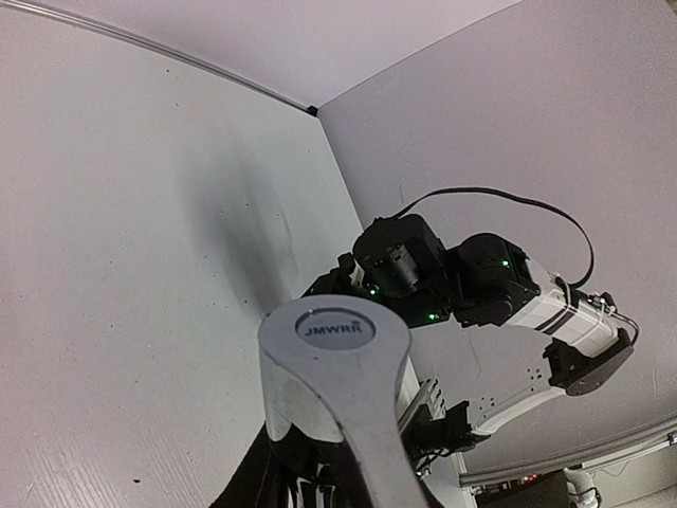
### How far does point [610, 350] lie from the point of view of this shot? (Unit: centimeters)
37.0 centimeters

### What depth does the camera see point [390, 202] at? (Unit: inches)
32.9 inches

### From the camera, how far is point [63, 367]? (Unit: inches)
8.9 inches

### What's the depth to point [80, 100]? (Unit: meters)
0.316 meters

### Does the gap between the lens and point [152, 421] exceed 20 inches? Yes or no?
no

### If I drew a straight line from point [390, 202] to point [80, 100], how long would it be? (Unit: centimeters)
67.4 centimeters

